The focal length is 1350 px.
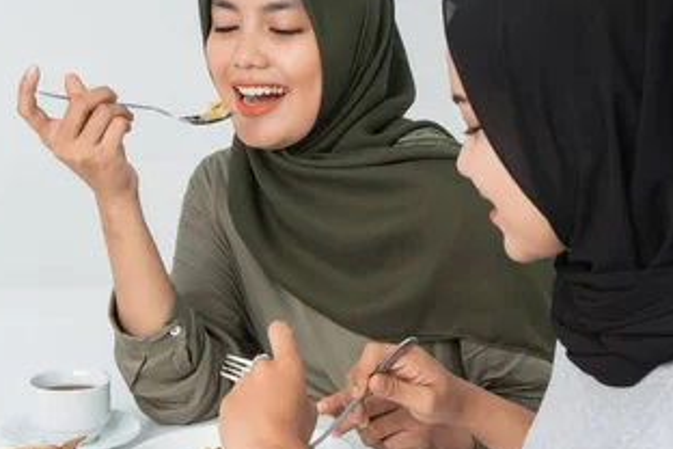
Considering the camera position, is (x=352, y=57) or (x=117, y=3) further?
(x=117, y=3)

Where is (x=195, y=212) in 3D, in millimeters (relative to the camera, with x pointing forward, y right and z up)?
(1785, -185, 15)

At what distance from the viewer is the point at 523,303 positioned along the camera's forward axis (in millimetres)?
1613

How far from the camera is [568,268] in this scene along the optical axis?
1.05 m

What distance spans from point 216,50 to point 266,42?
0.07 metres

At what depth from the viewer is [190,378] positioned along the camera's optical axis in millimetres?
1482

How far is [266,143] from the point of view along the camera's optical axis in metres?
1.68

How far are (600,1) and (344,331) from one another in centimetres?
83

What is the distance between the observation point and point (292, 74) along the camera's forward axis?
165 centimetres

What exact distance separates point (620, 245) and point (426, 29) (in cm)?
299

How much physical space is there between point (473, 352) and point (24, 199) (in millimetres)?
2226

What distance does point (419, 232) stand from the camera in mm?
1653

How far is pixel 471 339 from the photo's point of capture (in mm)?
1613

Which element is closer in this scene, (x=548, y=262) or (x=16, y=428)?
(x=16, y=428)

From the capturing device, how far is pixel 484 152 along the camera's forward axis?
101cm

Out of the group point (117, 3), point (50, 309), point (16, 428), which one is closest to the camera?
point (16, 428)

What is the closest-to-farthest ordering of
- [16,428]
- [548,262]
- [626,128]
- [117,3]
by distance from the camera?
[626,128] < [16,428] < [548,262] < [117,3]

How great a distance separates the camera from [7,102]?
3.57m

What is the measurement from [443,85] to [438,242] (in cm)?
236

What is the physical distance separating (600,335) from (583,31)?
0.23 m

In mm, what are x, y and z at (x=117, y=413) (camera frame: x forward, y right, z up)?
(1453, -235, -203)

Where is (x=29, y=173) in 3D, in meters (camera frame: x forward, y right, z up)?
(3.60, -0.81, 0.13)

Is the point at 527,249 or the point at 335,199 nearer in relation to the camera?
the point at 527,249
